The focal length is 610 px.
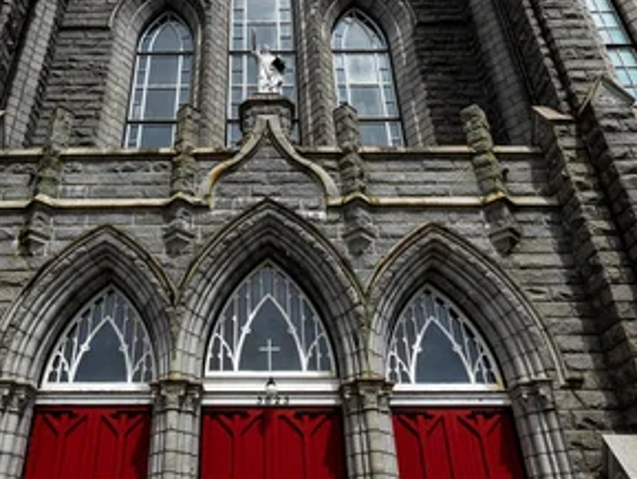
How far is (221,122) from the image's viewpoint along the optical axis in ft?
35.0

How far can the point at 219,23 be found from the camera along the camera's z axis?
11605 millimetres

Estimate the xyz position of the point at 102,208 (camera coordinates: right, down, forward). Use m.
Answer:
(-2.89, -0.41, 7.79)

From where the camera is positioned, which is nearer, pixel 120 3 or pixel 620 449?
pixel 620 449

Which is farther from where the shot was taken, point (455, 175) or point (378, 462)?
point (455, 175)

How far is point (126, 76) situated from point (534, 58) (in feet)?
23.7

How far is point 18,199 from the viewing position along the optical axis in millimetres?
7848

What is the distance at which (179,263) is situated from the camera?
7.61 meters

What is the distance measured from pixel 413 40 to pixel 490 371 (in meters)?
6.75

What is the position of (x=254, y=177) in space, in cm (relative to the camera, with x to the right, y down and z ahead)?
(-91, -86, 829)

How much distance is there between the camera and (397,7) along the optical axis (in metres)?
12.3

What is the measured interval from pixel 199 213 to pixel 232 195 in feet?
1.71

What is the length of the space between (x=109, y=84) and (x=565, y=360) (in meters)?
8.53

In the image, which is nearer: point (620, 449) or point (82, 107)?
point (620, 449)

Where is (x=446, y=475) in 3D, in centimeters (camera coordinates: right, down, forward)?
(140, 265, 736)

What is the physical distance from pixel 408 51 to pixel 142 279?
716cm

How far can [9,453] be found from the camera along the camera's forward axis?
21.8 ft

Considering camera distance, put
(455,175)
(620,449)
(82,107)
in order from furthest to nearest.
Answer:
(82,107)
(455,175)
(620,449)

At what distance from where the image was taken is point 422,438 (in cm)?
751

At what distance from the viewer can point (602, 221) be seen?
803 cm

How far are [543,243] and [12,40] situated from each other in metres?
8.67

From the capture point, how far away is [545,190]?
8711 millimetres

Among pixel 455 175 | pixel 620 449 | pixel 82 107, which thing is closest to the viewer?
pixel 620 449
